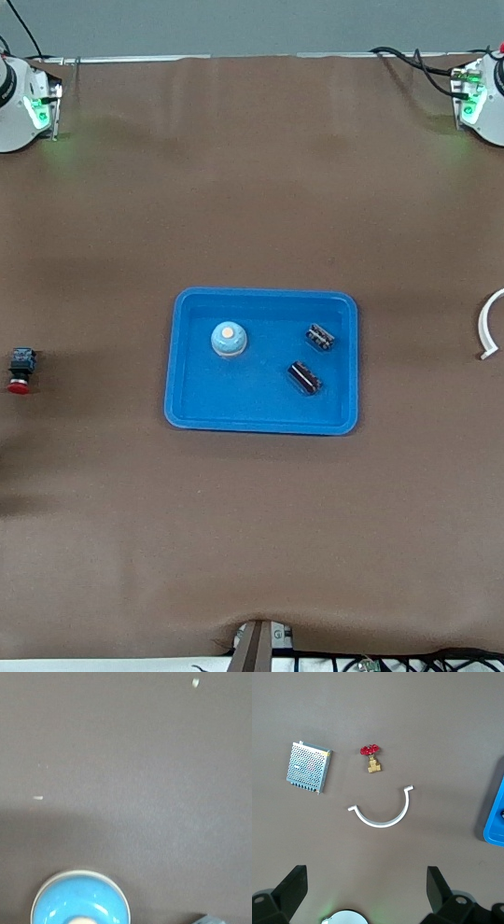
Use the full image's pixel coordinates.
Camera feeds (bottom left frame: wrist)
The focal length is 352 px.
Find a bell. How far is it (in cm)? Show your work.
Location: (81, 920)
Edges: (31, 920), (129, 920)
Span in pixels = 129 - 31 = 98 px
Physical span: about 5.9 cm
Distance from the camera = focal length * physical span / span in pixels = 352 * 5.9 / 98 = 21.2 cm
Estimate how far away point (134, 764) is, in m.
0.23
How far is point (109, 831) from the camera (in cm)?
23.0
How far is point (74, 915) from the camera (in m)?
0.20
